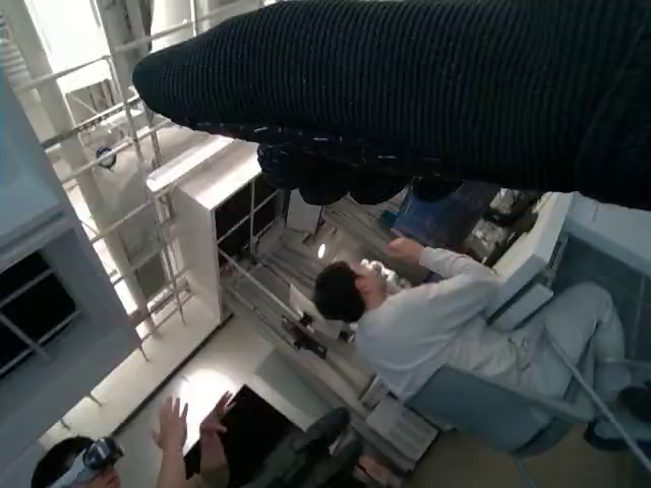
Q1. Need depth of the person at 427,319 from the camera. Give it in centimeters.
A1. 104.3

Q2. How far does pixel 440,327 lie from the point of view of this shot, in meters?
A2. 1.043

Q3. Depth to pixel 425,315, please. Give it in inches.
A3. 41.2

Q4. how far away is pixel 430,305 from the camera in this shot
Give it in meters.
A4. 1.052

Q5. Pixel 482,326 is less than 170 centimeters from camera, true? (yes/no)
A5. Yes

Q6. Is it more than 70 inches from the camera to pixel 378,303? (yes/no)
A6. No

